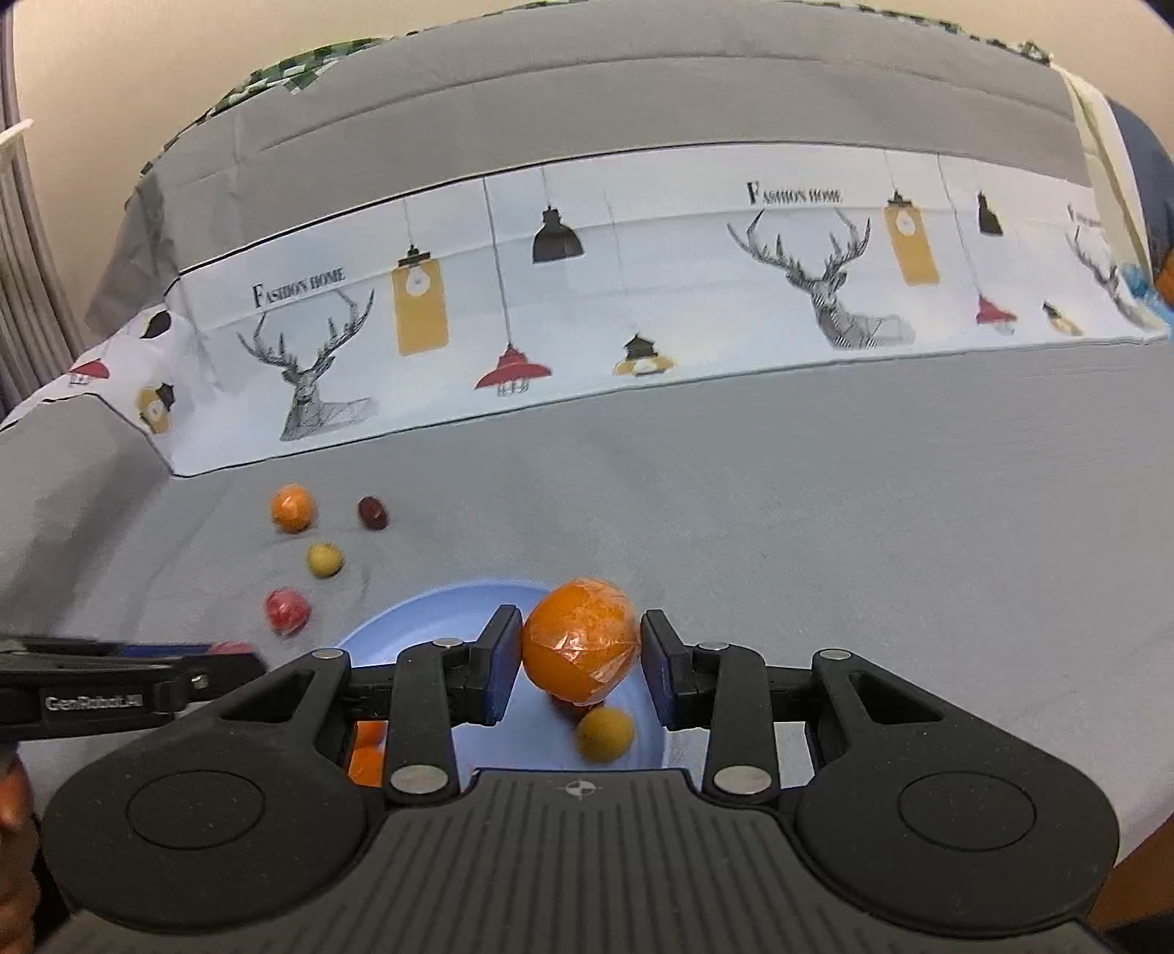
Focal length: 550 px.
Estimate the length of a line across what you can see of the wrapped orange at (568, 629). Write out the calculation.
True span ≈ 3.1 cm
Endpoints: (538, 602), (623, 678)
Span in the image = sqrt((623 - 538)^2 + (678 - 602)^2) = 114 px
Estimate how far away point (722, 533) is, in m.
0.354
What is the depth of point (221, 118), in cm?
49.3
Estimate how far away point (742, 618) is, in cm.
29.7
